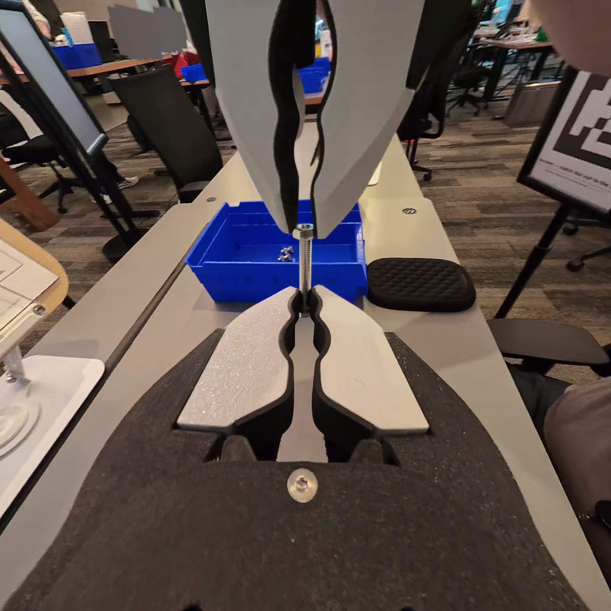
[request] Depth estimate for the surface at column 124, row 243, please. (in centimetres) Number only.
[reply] 191.9
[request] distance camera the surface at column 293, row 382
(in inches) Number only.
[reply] 3.0
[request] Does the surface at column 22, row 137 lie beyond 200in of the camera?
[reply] no
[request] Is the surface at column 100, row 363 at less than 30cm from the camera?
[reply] no
